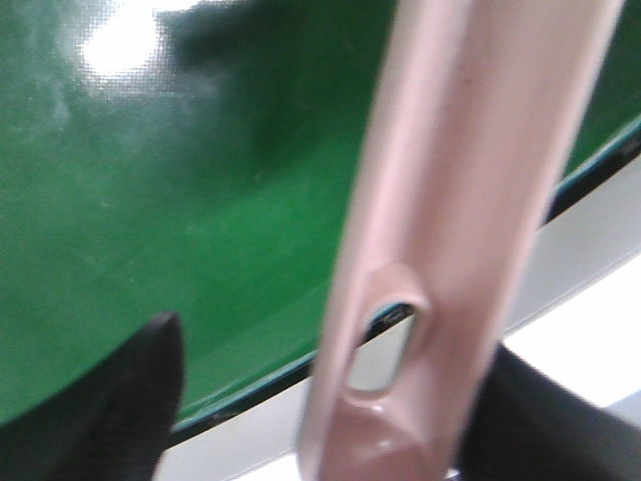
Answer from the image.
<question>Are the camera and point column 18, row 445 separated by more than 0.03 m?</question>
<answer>yes</answer>
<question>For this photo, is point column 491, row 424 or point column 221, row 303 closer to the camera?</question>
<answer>point column 491, row 424</answer>
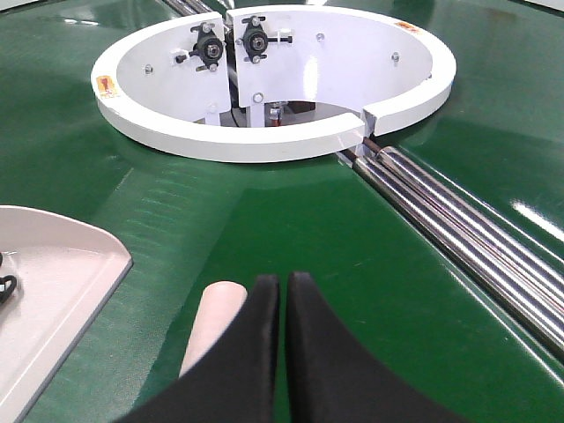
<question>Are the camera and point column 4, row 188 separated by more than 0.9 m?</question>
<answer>no</answer>
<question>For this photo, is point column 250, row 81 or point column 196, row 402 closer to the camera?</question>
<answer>point column 196, row 402</answer>
